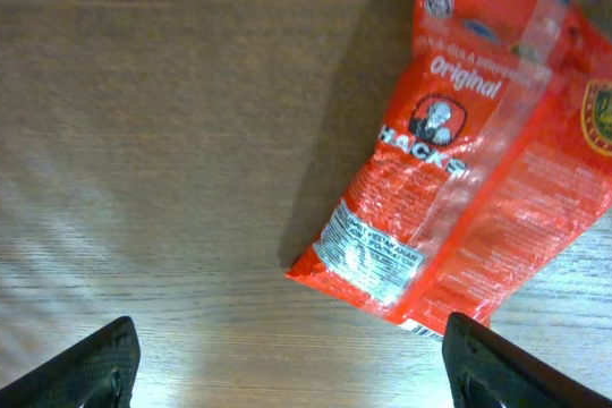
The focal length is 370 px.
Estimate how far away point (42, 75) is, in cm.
16.0
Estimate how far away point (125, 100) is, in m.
0.16
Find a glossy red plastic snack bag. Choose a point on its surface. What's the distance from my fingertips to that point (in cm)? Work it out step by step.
Where the fingertips would meet: pixel (289, 335), depth: about 9.5 cm
Glossy red plastic snack bag: pixel (515, 147), depth: about 13.0 cm
Ahead = object depth - fingertip depth = 13.0 - 9.5 = 3.5 cm
Right of the fingertips: about 8.0 cm
Down from the fingertips: about -5.4 cm
Distance = sqrt(ahead^2 + right^2 + down^2) = sqrt(3.5^2 + 8.0^2 + (-5.4)^2) = 10.3 cm
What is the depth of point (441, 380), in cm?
23.9
